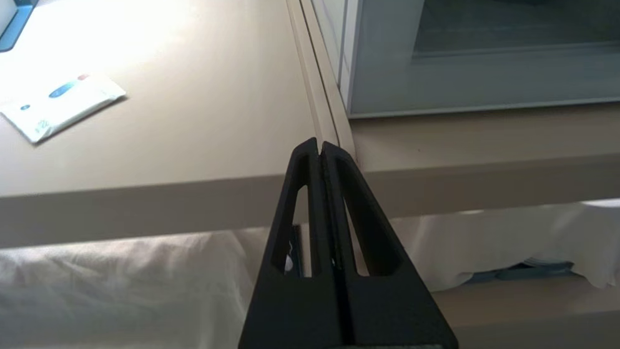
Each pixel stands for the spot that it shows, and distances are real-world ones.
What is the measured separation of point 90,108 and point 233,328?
482mm

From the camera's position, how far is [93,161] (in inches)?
16.85

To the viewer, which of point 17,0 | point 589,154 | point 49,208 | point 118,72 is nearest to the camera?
point 49,208

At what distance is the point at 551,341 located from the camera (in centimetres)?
98.3

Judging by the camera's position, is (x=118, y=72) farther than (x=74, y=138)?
Yes

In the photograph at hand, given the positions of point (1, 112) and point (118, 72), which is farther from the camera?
point (118, 72)

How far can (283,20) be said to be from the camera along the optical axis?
0.652 meters

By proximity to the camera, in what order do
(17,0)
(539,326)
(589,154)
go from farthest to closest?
(539,326) → (17,0) → (589,154)

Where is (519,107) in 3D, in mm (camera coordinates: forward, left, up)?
(496, -246, 80)

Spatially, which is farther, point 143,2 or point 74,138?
point 143,2

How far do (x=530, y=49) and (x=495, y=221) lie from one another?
0.393 metres

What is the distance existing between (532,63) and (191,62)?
42.2 cm

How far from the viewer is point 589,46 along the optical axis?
457 millimetres

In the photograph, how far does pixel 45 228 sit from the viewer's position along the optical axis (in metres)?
0.435

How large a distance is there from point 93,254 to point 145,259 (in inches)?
3.73

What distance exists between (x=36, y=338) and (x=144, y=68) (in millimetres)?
588

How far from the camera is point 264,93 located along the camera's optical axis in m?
0.515

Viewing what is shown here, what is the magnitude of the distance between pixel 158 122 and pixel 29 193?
0.155 metres

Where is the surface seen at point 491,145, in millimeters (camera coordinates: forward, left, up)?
(465, -199, 32)

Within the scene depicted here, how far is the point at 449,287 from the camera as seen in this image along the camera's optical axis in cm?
86.7

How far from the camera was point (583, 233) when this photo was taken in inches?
30.72

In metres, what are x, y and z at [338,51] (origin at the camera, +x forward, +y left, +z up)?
(0.464, -0.031, 0.139)

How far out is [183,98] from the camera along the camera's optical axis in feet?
1.662
